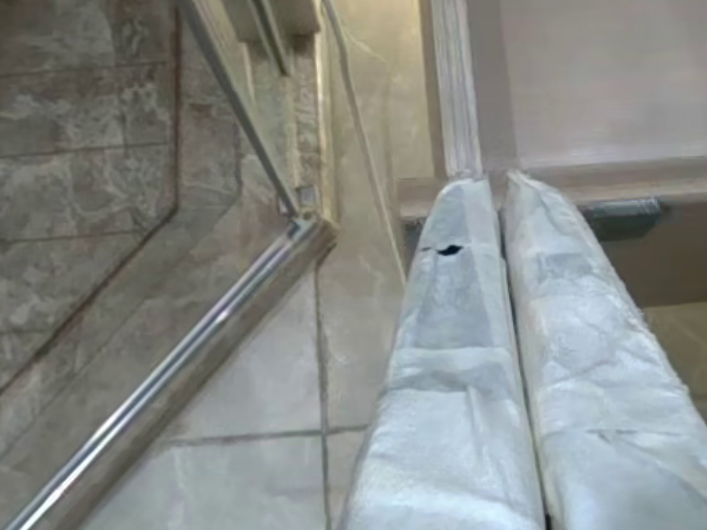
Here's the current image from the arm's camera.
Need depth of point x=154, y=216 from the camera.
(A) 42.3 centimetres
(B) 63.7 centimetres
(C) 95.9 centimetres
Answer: (B) 63.7 centimetres
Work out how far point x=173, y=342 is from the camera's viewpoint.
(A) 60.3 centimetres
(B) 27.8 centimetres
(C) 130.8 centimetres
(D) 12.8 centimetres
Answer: (A) 60.3 centimetres
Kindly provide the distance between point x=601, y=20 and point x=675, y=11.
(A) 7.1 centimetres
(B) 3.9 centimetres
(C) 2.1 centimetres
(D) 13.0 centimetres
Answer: (B) 3.9 centimetres
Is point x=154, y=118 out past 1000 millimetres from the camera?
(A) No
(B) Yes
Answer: (A) No
